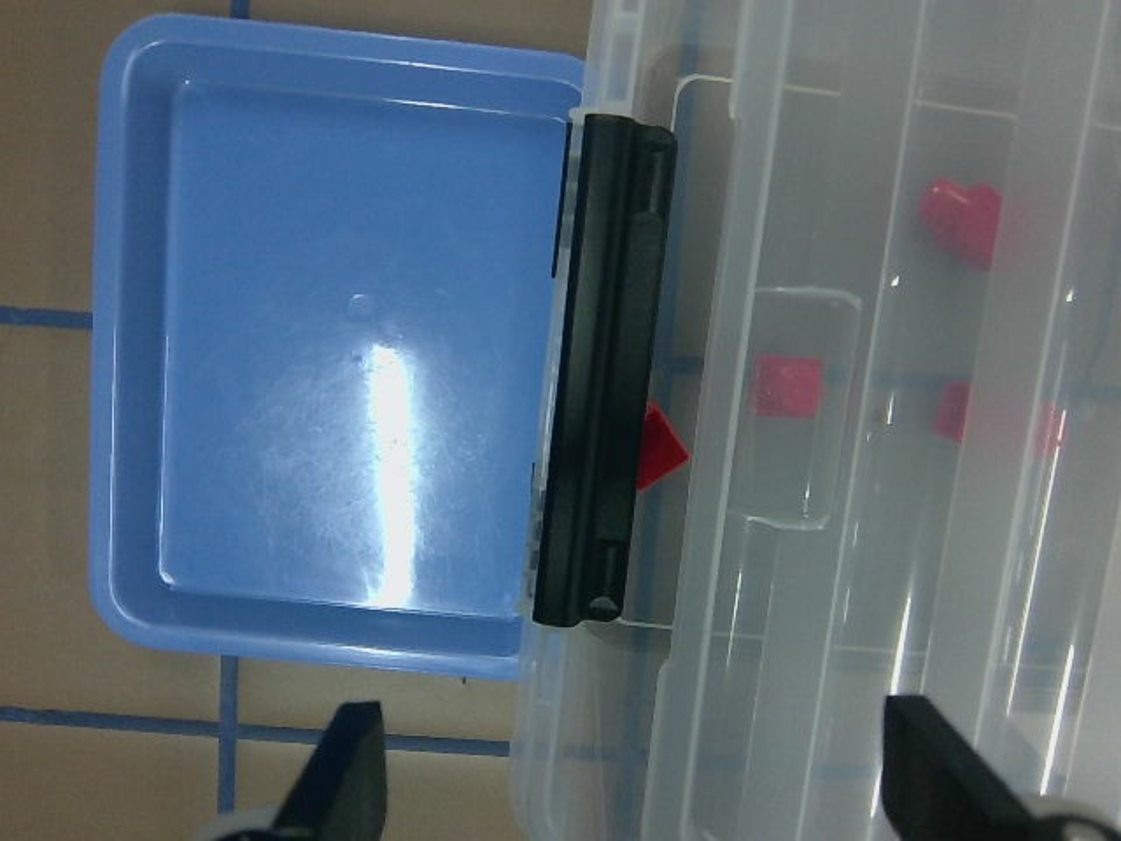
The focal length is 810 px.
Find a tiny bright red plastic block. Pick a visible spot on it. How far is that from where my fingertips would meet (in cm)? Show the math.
Where the fingertips would meet: at (628, 715), depth ≈ 16.0 cm
Tiny bright red plastic block: at (960, 218), depth ≈ 43.4 cm
Forward = object depth − fingertip depth = 43.4 − 16.0 = 27.4 cm
Right of the fingertips ≈ 19.9 cm
Down from the fingertips ≈ -16.8 cm
Straight-line distance = √(forward² + right² + down²) = √(27.4² + 19.9² + (-16.8)²) = 37.8 cm
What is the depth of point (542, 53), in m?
0.407
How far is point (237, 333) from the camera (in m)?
0.451
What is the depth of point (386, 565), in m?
0.467
